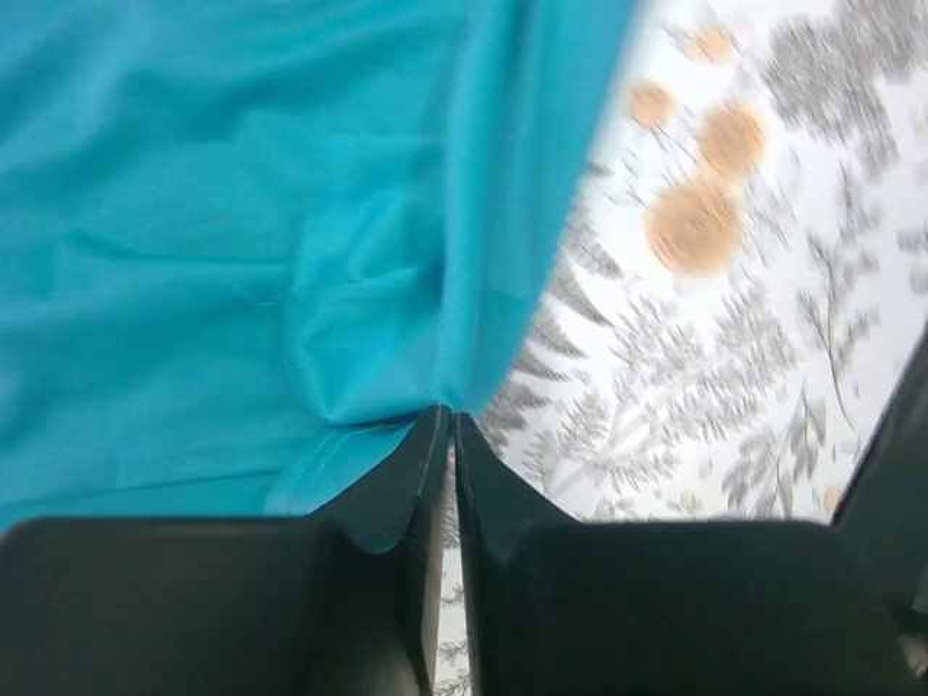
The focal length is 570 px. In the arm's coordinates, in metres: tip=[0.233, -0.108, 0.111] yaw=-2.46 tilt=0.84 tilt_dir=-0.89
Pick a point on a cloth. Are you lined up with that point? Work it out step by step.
Cloth: at (730, 319)
Going straight down, the gripper lands at: (448, 385)
Error right in the picture ≈ 0.123 m
Error up in the picture ≈ 0.030 m
Picture right, in the arm's axes = (cos(yaw), sin(yaw)) = (cos(-2.46), sin(-2.46)) = (-0.777, -0.630)
Picture up, in the arm's axes = (-sin(yaw), cos(yaw)) = (0.630, -0.777)
Move = error right · picture right + error up · picture up = 0.123 · (-0.777, -0.630) + 0.030 · (0.630, -0.777) = (-0.077, -0.101) m
Target = tip + move = (0.233, -0.108) + (-0.077, -0.101) = (0.156, -0.209) m
Distance to move = √((-0.077)² + (-0.101)²) = 0.127 m
Lined up (within 0.02 m)? 0.127 ≥ 0.02, so no
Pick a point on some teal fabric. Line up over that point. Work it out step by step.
Teal fabric: at (282, 210)
Going straight down, the gripper lands at: (448, 385)
Error right in the picture ≈ -0.072 m
Error up in the picture ≈ 0.074 m
Picture right, in the arm's axes = (cos(yaw), sin(yaw)) = (cos(-2.46), sin(-2.46)) = (-0.777, -0.630)
Picture up, in the arm's axes = (-sin(yaw), cos(yaw)) = (0.630, -0.777)
Move = error right · picture right + error up · picture up = -0.072 · (-0.777, -0.630) + 0.074 · (0.630, -0.777) = (0.103, -0.012) m
Target = tip + move = (0.233, -0.108) + (0.103, -0.012) = (0.336, -0.120) m
Distance to move = √(0.103² + (-0.012)²) = 0.104 m
Lined up before the move (within 0.02 m)? 0.104 ≥ 0.02, so no
